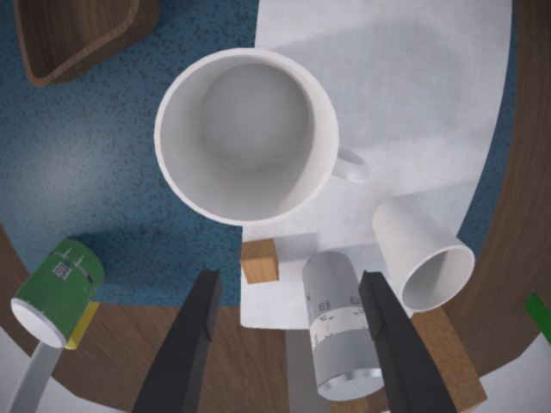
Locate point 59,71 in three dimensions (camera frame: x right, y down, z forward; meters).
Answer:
(-0.159, -0.099, 0.129)

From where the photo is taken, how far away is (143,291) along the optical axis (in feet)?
0.92

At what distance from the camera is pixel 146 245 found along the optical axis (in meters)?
0.25

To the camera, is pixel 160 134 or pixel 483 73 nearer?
pixel 160 134

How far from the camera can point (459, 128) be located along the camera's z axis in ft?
0.64

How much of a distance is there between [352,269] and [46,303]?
0.29 metres

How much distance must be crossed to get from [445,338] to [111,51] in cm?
209.6

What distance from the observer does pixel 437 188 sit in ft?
0.73

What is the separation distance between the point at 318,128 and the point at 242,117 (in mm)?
64

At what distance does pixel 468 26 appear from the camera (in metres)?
0.15

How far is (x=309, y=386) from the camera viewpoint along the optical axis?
122.0 cm

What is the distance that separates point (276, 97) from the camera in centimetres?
18.0

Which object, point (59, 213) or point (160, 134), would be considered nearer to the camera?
point (160, 134)

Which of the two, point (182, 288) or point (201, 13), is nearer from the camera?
point (201, 13)

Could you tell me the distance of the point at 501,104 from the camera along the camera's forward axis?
17.9cm

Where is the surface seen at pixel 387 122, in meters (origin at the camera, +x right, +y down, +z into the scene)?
(0.092, -0.068, 0.193)

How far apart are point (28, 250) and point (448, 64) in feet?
1.77
